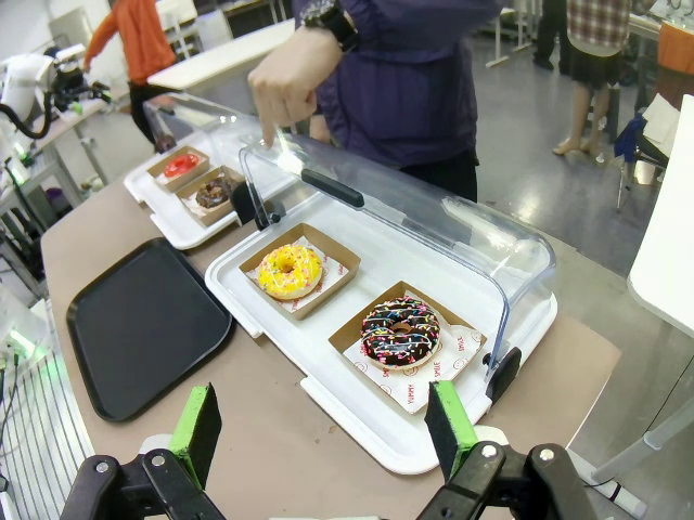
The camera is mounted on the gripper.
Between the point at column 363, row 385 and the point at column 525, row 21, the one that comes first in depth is the point at column 363, row 385.
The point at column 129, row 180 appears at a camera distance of 90.7 centimeters.
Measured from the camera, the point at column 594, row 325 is 132.3 centimeters away.
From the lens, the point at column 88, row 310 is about 62.5 centimeters away.
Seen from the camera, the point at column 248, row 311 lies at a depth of 54.8 centimeters.
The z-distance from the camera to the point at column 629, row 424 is 102.7 centimeters.
